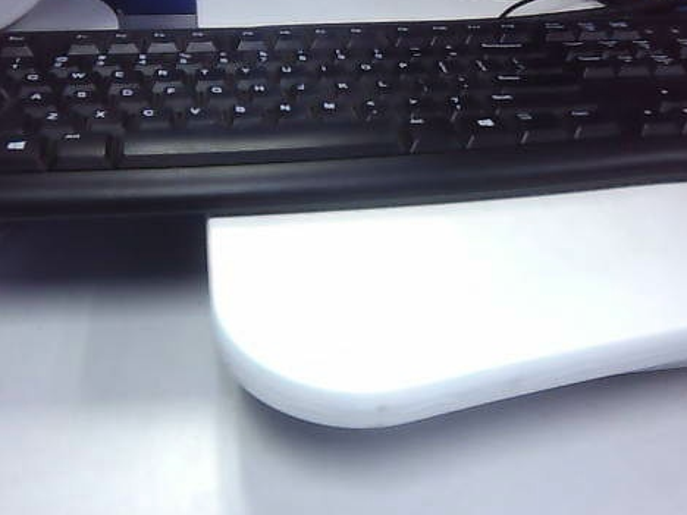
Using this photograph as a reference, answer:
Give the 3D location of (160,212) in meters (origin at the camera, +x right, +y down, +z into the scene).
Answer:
(-0.068, -0.017, 0.246)

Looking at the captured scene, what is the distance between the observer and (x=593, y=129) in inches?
11.15

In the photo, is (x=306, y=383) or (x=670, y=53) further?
(x=670, y=53)

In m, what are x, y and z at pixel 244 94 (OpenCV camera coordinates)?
(-0.043, -0.070, 0.288)

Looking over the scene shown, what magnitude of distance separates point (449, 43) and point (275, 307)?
193 mm

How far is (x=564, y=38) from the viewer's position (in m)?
0.354

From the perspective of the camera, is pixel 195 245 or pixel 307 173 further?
pixel 195 245

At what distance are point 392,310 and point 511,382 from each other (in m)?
0.042

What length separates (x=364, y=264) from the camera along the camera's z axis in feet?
0.763

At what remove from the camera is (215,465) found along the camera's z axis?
231 mm

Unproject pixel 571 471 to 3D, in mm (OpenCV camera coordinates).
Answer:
(80, 75, 237)

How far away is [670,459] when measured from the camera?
24.2 centimetres

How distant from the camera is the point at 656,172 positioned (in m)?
0.278

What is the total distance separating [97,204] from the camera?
0.240 m

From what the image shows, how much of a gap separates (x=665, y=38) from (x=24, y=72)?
0.320 metres

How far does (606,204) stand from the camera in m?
0.268

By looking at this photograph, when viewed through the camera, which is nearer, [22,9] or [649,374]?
[649,374]

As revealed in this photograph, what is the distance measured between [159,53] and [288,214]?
4.71 inches

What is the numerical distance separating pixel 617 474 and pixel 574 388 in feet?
0.126

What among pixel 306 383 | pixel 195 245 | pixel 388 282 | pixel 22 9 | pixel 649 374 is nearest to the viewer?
pixel 306 383

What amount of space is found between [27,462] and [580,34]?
32.9 centimetres

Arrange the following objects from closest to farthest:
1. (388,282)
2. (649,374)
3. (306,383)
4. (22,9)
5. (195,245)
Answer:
(306,383), (388,282), (649,374), (195,245), (22,9)

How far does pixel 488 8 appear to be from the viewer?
44.6 cm
